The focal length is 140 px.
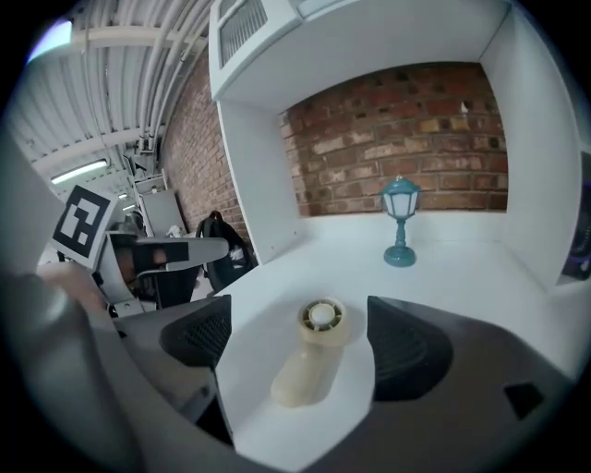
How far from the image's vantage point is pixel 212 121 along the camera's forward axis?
796mm

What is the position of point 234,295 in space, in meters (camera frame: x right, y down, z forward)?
(-0.149, 0.158, 0.306)

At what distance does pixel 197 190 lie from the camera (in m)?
1.34

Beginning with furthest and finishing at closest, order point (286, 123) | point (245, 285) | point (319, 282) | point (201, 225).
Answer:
point (201, 225), point (286, 123), point (245, 285), point (319, 282)

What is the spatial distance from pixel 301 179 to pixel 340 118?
28.6 cm

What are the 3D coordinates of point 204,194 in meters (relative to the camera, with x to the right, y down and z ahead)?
(-0.912, -0.362, 1.240)

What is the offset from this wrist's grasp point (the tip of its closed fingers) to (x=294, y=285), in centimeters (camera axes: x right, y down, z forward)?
(0.5, 7.2, 19.6)

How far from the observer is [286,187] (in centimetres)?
51.1

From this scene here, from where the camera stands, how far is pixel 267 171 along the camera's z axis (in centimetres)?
43.5

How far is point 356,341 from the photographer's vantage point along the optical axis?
151 mm

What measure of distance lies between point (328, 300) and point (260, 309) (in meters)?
0.14

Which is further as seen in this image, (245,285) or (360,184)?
(360,184)

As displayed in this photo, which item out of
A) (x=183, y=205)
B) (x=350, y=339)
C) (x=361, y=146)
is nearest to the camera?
(x=350, y=339)

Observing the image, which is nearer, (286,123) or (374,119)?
(374,119)

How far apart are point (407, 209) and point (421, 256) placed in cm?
14.1

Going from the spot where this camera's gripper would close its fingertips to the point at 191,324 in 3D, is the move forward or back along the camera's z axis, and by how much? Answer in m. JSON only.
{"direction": "back", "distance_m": 0.061}

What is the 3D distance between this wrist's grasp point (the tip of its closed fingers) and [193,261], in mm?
105

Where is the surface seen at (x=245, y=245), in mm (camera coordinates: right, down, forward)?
(-320, 95, 862)

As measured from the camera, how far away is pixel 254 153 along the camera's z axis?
0.39 m

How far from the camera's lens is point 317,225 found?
0.54 meters

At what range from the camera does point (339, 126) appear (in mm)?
417

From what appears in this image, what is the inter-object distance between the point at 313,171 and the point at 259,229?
329 mm

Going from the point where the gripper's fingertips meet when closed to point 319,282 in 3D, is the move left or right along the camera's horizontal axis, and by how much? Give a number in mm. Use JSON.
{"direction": "right", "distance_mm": 60}

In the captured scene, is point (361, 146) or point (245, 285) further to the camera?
point (361, 146)

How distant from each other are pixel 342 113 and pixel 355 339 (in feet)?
2.02

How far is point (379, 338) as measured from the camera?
0.209 ft

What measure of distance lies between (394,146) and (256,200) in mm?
471
